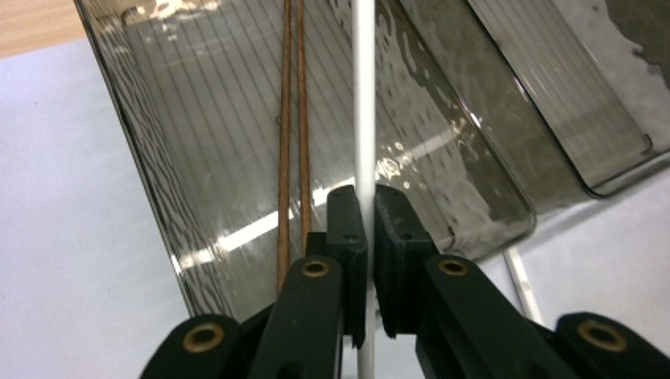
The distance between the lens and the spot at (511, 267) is 23 centimetres.
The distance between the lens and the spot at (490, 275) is 23 centimetres.
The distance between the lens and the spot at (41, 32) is 26 centimetres.
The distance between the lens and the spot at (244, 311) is 20 centimetres.
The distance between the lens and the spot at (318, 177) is 23 centimetres.
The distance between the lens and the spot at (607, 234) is 24 centimetres.
